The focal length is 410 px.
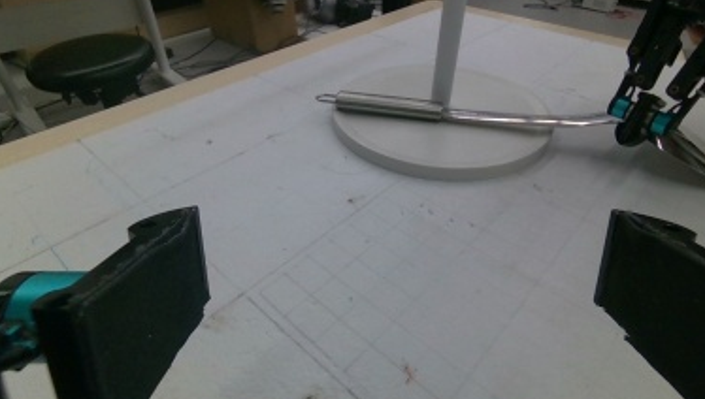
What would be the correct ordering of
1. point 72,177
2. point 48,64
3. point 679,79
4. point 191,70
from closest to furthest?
1. point 679,79
2. point 72,177
3. point 48,64
4. point 191,70

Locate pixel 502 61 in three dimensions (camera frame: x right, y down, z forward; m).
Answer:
(0.193, -0.179, 0.523)

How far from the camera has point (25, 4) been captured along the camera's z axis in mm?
1654

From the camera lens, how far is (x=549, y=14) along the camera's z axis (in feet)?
8.320

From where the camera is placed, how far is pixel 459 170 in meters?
0.323

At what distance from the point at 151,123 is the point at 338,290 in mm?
281

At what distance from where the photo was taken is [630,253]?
0.085m

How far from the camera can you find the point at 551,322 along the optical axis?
22.7cm

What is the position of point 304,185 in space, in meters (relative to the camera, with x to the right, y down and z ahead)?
(-0.038, -0.011, 0.327)

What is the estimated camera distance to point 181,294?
0.079 meters

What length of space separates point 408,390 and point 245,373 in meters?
0.082

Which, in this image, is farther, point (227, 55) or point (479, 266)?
point (227, 55)

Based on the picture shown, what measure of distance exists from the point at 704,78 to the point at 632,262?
0.990 ft

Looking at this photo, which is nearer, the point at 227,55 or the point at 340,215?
the point at 340,215

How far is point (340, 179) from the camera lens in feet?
1.085

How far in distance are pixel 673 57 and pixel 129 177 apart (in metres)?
0.441

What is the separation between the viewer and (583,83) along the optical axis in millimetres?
468
